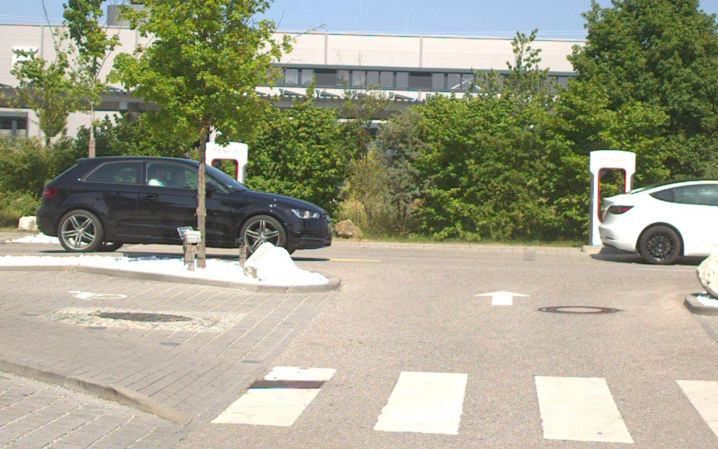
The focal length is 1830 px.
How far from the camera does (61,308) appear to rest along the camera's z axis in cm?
1729

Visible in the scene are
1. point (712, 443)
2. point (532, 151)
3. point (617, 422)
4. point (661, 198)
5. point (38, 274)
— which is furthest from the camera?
point (532, 151)

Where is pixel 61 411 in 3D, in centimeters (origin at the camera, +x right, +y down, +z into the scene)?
(-185, 116, 1139)

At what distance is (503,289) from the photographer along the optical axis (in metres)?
20.2

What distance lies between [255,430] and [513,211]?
24.8 m

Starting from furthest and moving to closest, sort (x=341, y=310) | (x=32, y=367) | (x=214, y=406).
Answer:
(x=341, y=310) > (x=32, y=367) > (x=214, y=406)

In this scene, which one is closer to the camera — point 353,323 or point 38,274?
point 353,323

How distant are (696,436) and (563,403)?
5.06 ft

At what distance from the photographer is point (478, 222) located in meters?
35.1

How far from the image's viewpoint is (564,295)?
19.3m

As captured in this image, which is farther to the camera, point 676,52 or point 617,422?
point 676,52

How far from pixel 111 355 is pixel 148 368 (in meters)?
0.53

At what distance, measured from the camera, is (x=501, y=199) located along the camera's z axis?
35744mm

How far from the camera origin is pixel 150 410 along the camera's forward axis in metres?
11.4

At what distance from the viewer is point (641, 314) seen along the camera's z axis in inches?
687

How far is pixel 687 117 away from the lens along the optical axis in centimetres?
3699

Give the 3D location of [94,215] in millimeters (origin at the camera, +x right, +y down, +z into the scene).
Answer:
(-3754, -126, 25891)

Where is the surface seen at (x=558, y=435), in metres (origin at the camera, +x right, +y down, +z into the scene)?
(1.15, 1.21, 10.55)

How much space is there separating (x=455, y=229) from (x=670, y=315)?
1827 centimetres

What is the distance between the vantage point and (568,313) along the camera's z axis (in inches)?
689

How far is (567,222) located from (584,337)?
63.9 feet

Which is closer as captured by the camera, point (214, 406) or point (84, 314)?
point (214, 406)

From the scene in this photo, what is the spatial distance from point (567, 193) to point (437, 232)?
2652 millimetres
